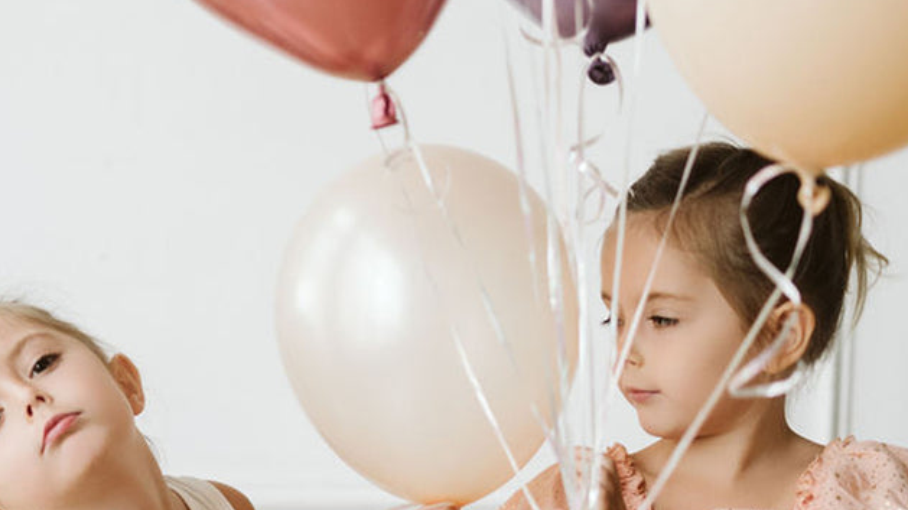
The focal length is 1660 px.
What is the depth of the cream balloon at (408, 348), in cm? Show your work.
Edges: (430, 145), (430, 505)
Actual span ≈ 20.7 cm
Span in pixels = 505 - 145 = 360 px
Depth = focal length · actual span / span in pixels = 1660 · 20.7 / 360 = 95.5 cm
